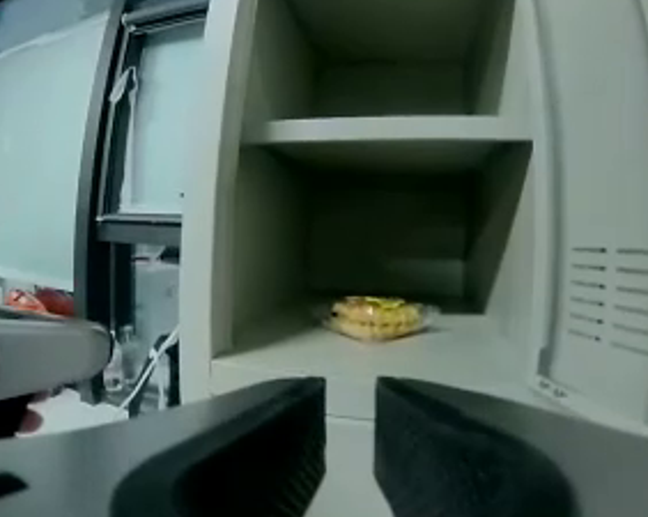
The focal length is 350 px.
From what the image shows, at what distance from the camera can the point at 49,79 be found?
4.254 ft

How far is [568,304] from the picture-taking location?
20.3cm

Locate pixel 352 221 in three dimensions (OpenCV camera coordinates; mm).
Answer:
(54, -68, 644)

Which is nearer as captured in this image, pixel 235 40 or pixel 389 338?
pixel 235 40

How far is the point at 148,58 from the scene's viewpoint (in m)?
1.162

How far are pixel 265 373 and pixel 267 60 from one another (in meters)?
0.356

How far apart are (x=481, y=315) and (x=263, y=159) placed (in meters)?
0.354

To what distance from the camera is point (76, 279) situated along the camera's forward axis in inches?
45.05

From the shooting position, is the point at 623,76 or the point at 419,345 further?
the point at 419,345

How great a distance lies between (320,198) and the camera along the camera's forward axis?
65.4cm

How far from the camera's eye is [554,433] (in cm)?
5.9

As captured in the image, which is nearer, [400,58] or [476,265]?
[476,265]

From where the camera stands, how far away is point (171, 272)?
1.245 metres

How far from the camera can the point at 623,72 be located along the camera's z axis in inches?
5.50

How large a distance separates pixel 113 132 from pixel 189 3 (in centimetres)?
55.0

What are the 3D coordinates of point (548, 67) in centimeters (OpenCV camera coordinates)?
(16.5, -13.7, 20.0)

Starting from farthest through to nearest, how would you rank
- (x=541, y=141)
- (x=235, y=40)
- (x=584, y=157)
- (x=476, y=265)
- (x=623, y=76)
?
(x=476, y=265) → (x=235, y=40) → (x=541, y=141) → (x=584, y=157) → (x=623, y=76)

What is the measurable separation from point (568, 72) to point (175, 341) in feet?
2.668

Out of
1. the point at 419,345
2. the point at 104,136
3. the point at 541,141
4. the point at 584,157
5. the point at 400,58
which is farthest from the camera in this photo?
the point at 104,136

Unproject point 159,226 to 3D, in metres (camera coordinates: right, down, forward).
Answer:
(-0.551, -0.098, 1.110)

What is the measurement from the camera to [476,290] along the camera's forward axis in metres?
0.498

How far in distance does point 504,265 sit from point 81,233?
4.359 ft

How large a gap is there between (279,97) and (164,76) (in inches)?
39.48
